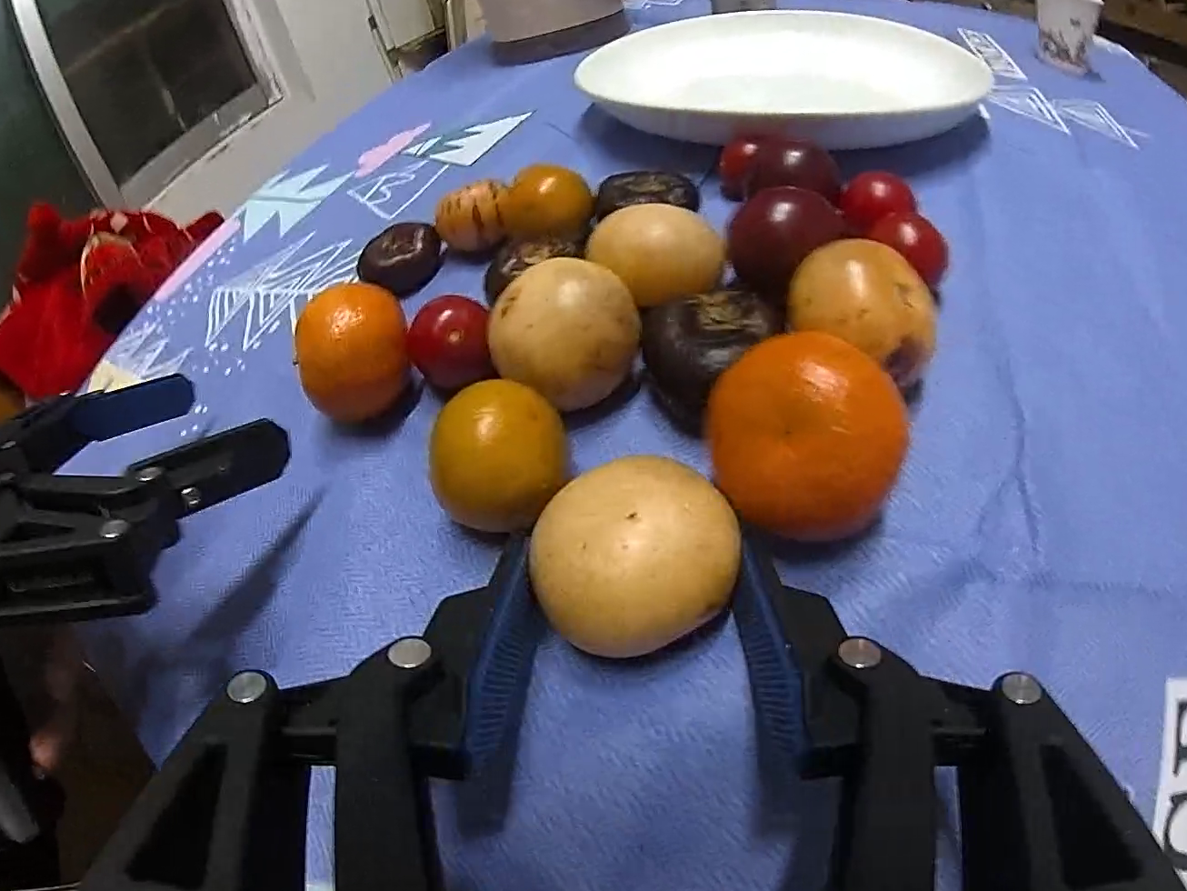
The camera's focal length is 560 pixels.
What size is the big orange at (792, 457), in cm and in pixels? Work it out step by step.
True size ~ 4.2 cm
Endpoints: (759, 525), (849, 344)
Size in pixels = sqrt((849 - 759)**2 + (525 - 344)**2) = 202 px
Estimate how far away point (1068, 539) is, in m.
0.107
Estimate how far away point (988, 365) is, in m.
0.149
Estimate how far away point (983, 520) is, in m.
0.118
